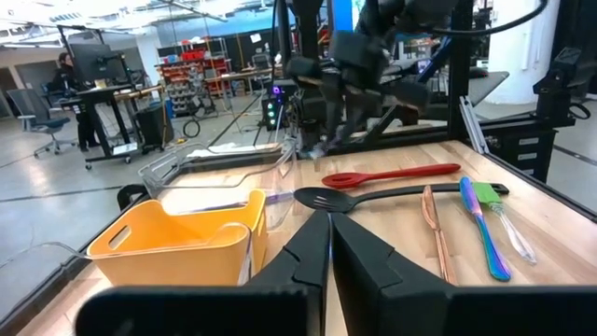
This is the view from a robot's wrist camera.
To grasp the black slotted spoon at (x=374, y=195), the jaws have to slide right.
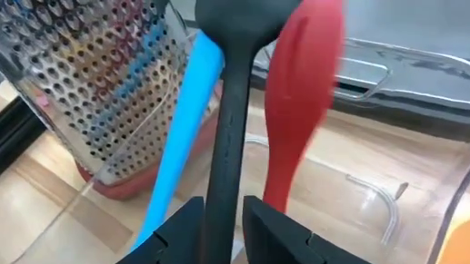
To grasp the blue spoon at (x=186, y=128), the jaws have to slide left.
